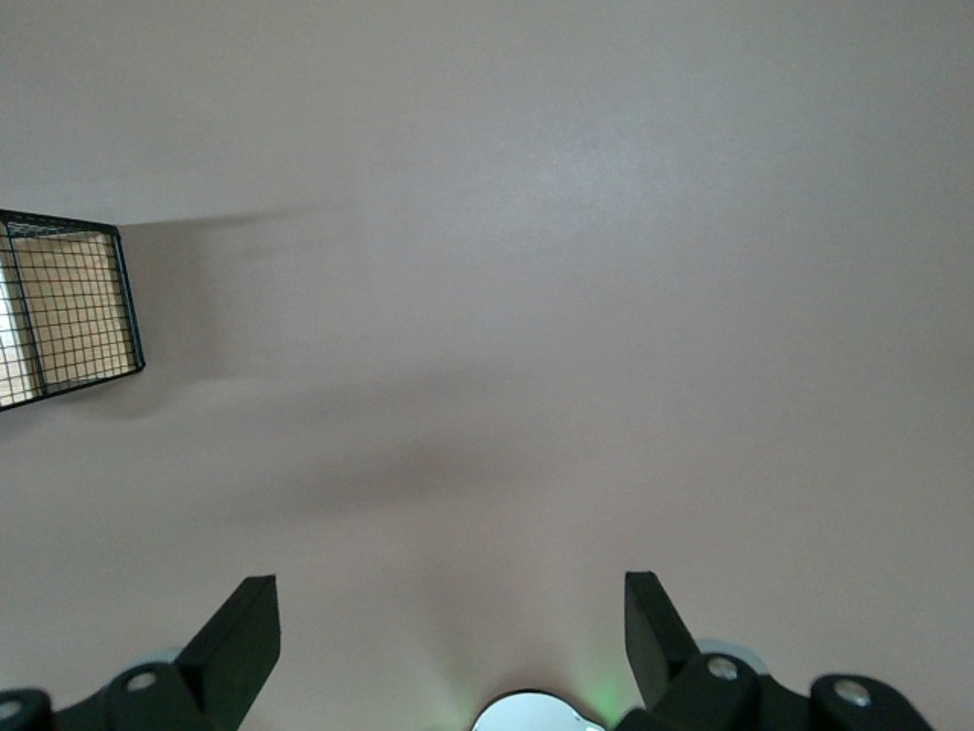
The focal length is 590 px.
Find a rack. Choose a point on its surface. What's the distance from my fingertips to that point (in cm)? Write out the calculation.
Where the fingertips would meet: pixel (452, 582), depth ≈ 16.4 cm
Rack: pixel (61, 312), depth ≈ 57.5 cm
Forward = object depth - fingertip depth = 57.5 - 16.4 = 41.1 cm
Right of the fingertips ≈ -41.2 cm
Down from the fingertips ≈ -11.4 cm
Straight-line distance = sqrt(forward^2 + right^2 + down^2) = sqrt(41.1^2 + (-41.2)^2 + (-11.4)^2) = 59.3 cm
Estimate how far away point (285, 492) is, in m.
0.67
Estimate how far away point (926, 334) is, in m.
0.63
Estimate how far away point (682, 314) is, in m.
0.63
